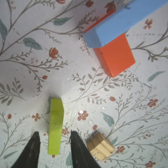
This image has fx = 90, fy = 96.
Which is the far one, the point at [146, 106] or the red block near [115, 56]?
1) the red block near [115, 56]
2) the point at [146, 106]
2) the point at [146, 106]
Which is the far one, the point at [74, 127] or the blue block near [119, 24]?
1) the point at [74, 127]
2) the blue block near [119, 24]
1) the point at [74, 127]
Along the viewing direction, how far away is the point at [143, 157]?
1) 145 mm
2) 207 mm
2) 207 mm
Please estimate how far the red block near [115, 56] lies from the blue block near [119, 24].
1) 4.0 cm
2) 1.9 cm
1) 4.0 cm
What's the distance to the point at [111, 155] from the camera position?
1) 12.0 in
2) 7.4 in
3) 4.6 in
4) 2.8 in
2) 7.4 in
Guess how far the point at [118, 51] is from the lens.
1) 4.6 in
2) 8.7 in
1) 4.6 in
